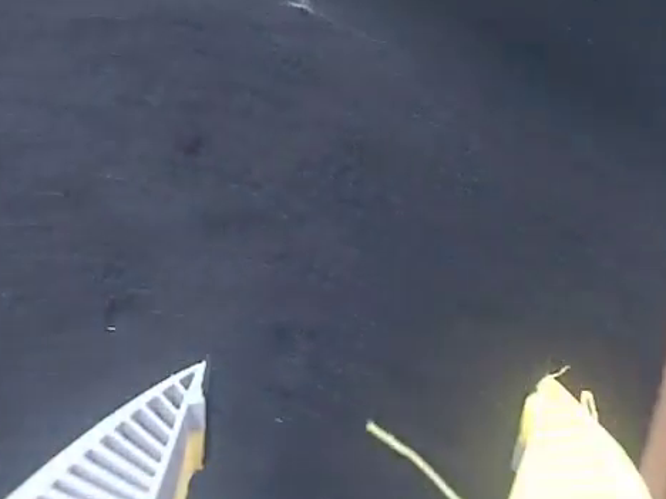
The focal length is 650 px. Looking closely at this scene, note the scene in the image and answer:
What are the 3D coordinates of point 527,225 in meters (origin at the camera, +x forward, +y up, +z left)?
(0.264, 0.009, -0.076)

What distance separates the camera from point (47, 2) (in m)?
0.24

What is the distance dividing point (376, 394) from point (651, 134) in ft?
0.62

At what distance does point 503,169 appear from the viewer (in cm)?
27.3

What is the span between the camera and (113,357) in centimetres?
19.4

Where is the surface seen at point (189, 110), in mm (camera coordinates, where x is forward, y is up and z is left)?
(241, 52, 54)

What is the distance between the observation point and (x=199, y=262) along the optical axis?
216 mm

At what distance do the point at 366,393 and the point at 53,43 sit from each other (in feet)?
0.56

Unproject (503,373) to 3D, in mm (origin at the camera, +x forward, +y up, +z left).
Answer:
(232, -43, -59)

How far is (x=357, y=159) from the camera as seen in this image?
0.25m

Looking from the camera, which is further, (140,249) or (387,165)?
(387,165)

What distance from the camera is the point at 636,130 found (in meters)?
0.31

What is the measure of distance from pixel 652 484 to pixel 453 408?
0.07 m

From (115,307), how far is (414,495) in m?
0.11

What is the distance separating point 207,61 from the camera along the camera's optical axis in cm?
25.2

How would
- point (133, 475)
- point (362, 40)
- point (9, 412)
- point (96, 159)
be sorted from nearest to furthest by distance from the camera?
point (133, 475) → point (9, 412) → point (96, 159) → point (362, 40)

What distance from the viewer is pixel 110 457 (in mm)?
97

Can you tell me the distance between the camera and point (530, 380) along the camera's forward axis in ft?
0.77

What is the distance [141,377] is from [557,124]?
20.7cm

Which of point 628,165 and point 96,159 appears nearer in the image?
point 96,159

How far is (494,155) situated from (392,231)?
6.3cm

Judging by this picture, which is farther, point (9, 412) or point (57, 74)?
point (57, 74)

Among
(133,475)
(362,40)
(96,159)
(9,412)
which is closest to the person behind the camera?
(133,475)
